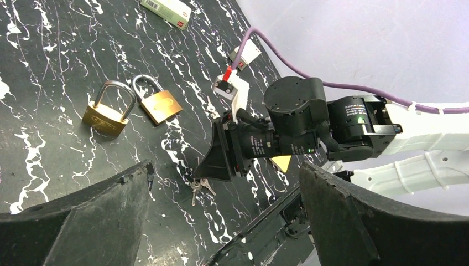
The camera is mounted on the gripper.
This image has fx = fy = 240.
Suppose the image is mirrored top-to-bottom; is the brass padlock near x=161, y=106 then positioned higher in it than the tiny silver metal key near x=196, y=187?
No
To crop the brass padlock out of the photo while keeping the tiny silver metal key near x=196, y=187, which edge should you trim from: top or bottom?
Top
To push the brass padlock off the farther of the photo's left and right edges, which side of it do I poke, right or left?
Left
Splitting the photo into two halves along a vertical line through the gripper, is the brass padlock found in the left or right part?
Left
